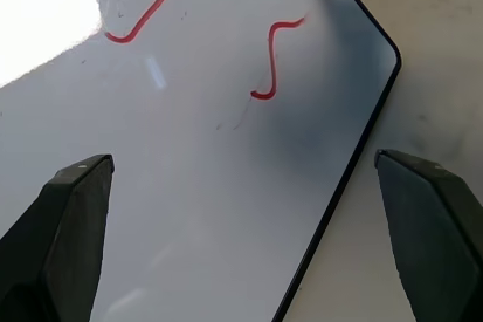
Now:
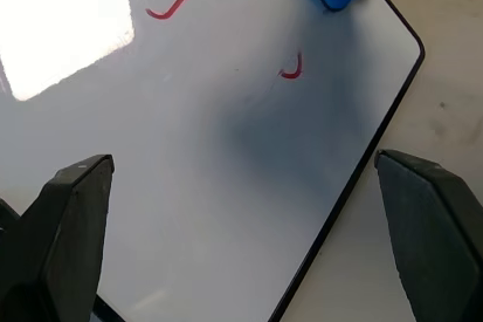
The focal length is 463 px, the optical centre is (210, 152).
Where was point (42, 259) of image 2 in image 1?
on the gripper
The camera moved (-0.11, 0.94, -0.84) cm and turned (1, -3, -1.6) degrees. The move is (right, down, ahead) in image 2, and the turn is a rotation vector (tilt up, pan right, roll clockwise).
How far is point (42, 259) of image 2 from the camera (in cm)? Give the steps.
Same point in image 1: it moves with the camera, so can't triangulate
Depth ≈ 5.5 cm
